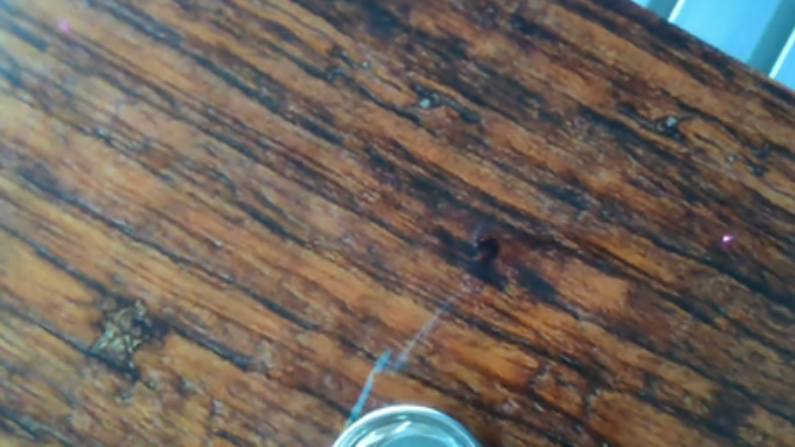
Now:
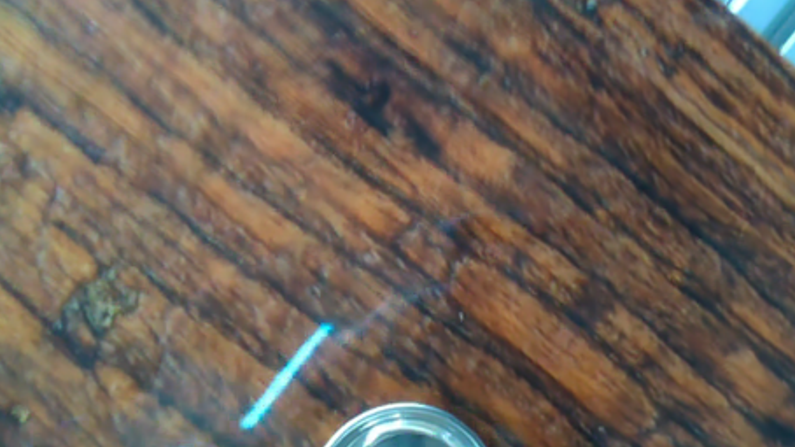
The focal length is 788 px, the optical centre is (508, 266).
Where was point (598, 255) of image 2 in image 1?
[725, 362]
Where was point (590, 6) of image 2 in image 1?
[671, 125]
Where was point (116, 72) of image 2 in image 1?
[246, 282]
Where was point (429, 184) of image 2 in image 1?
[550, 326]
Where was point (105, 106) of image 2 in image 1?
[242, 315]
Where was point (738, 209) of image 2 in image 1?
out of view
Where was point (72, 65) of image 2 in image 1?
[206, 284]
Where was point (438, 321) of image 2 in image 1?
out of view
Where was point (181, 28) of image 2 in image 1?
[299, 230]
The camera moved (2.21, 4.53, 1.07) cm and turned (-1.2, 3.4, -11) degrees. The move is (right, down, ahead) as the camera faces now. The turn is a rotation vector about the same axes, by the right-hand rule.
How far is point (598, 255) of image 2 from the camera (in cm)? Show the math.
In image 1: (725, 362)
Lens distortion: small
Corrected for the turn = (725, 362) rotated by (1.2, -3.4, 11) degrees = (655, 379)
Disparity in y = 379 - 255 = 124 px
Pixels from centre = 379 - 266 = 113 px
Depth = (focal length * move down - pixels from centre * move ahead) / disparity = (788 * 4.53 - 113 * 1.07) / 124 = (3569.64 - 120.91) / 124 = 3448.73 / 124 = 27.8 cm
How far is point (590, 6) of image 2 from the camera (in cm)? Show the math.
In image 1: (671, 125)
Lens distortion: small
Corrected for the turn = (671, 125) rotated by (1.2, -3.4, 11) degrees = (649, 139)
Disparity in y = 139 - 6 = 133 px
Pixels from centre = 139 - 266 = -127 px
Depth = (focal length * move down - pixels from centre * move ahead) / disparity = (788 * 4.53 - (-127) * 1.07) / 133 = (3569.64 - (-135.89)) / 133 = 3705.53 / 133 = 27.9 cm
